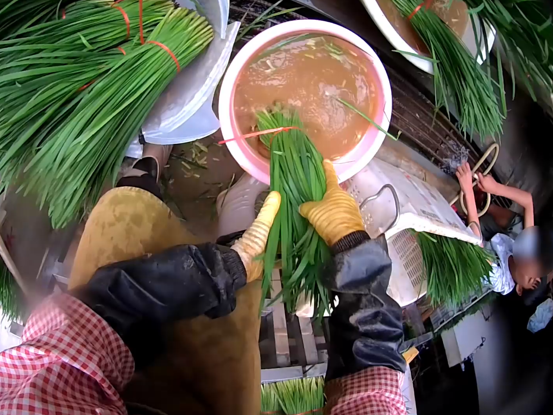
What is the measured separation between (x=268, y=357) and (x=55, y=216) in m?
0.742

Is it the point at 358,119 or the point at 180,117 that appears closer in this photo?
the point at 180,117

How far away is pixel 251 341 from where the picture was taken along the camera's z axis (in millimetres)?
408

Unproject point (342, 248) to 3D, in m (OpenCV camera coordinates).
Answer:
(0.088, 0.053, 0.306)

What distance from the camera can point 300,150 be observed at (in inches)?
16.24

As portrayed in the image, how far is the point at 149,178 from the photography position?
1.470 feet

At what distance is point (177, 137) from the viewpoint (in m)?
0.394

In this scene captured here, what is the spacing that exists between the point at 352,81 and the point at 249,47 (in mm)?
250

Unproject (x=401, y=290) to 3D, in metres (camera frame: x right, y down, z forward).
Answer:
(0.623, 0.396, 1.007)

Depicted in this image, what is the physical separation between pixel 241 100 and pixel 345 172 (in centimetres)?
29.1

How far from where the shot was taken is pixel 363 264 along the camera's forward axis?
28.7cm

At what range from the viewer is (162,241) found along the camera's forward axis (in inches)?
14.43

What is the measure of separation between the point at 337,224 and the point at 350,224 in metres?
0.019

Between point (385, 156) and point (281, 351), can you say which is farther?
point (385, 156)

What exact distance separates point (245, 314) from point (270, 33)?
533mm

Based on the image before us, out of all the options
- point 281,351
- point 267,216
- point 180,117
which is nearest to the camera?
point 267,216

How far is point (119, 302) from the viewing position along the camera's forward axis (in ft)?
0.636

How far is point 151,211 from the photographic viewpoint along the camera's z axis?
1.179 ft

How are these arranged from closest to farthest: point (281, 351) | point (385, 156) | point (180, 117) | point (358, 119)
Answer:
1. point (180, 117)
2. point (358, 119)
3. point (281, 351)
4. point (385, 156)

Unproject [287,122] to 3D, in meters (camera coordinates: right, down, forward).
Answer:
(0.027, -0.173, 0.471)

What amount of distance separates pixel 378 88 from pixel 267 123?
277mm

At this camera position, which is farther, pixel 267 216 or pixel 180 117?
pixel 180 117

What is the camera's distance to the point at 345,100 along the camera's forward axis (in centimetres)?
50.8
